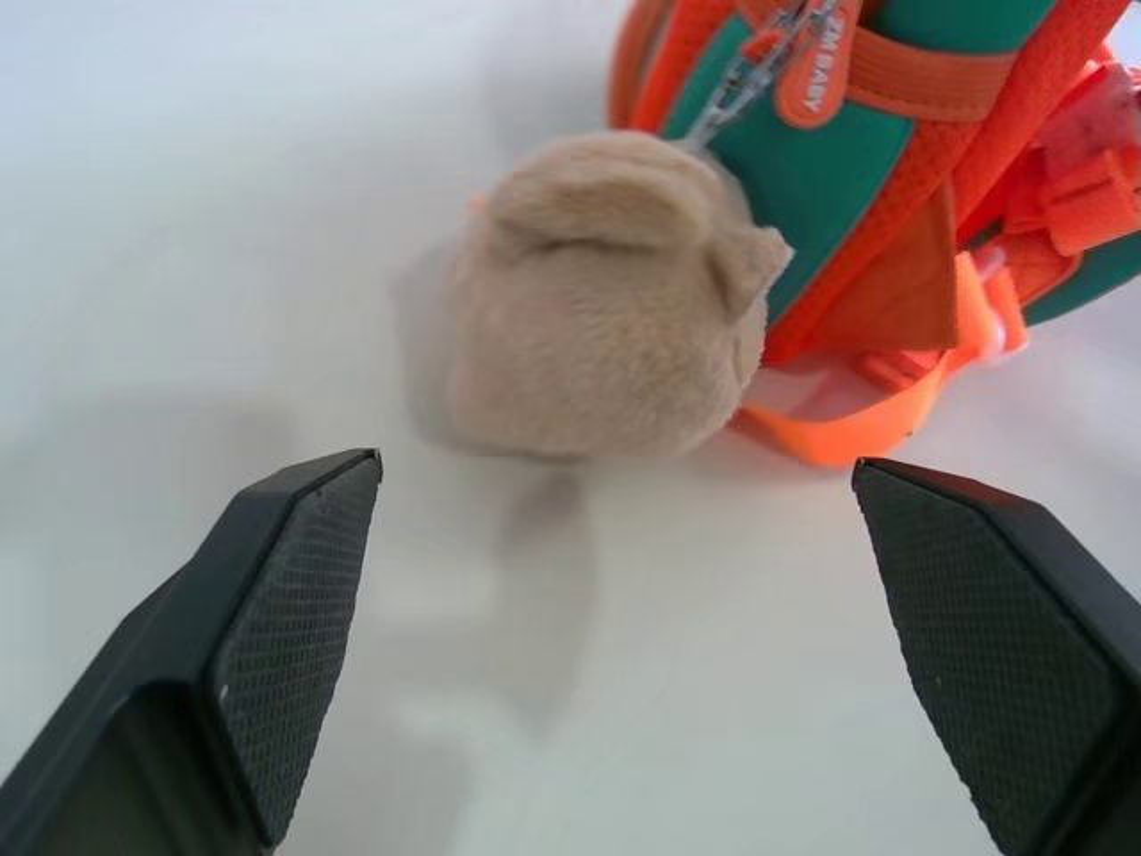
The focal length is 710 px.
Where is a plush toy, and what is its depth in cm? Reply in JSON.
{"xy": [615, 268], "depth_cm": 12.6}
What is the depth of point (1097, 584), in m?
0.066
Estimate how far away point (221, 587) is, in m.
0.064
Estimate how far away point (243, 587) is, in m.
0.064
